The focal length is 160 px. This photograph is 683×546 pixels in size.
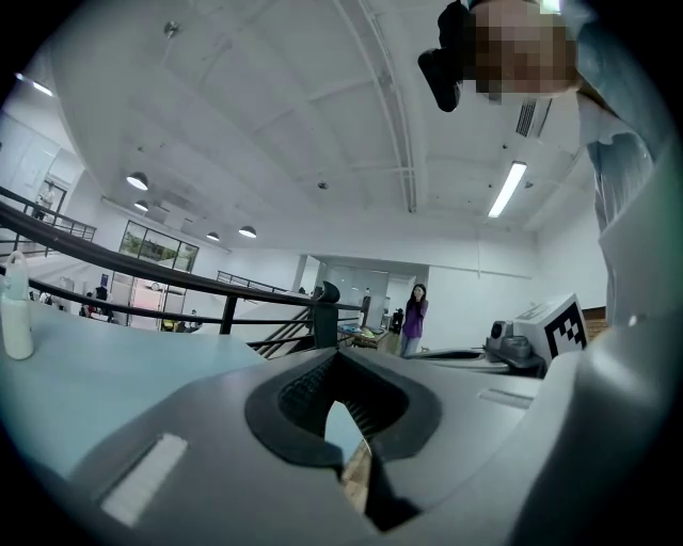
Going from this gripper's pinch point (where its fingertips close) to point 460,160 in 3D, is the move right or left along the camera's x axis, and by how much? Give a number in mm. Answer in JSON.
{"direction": "right", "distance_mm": 1917}

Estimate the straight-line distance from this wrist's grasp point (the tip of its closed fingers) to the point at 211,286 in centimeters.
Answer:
95.1

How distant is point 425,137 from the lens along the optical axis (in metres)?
1.756

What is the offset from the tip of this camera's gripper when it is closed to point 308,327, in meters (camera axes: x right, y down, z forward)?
(-0.652, 1.275, 3.413)

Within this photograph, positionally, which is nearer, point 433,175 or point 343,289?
point 433,175

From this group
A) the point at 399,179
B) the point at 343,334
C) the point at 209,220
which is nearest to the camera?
the point at 343,334

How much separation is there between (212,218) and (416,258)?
23.339 ft

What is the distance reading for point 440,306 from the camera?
2855 millimetres

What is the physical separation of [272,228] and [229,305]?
4908 millimetres

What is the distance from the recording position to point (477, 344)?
2372 mm

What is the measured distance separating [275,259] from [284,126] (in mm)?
3703

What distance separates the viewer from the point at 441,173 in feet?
7.430

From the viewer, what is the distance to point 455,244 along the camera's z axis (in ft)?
9.551

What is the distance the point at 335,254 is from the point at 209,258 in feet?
17.339

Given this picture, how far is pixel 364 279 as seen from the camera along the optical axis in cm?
520.4

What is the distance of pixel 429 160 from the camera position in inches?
83.34

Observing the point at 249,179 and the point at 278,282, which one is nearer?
the point at 249,179

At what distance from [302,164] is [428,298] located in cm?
378.8

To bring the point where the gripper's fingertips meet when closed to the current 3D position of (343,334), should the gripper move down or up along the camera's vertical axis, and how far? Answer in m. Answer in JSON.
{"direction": "down", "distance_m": 0.706}

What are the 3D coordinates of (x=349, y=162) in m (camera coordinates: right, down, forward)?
(0.232, -2.031, 2.720)

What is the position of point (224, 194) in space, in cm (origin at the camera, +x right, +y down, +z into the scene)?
(-345.3, -231.3, 410.5)

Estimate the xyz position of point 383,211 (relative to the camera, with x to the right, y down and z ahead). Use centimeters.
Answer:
(112.7, -141.7, 371.6)

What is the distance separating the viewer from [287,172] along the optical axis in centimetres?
326.8

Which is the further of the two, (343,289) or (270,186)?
(343,289)

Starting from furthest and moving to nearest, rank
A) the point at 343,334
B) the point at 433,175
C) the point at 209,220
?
the point at 209,220, the point at 433,175, the point at 343,334

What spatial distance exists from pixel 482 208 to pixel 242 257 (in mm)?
7464

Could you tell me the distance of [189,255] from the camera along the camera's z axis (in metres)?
4.972
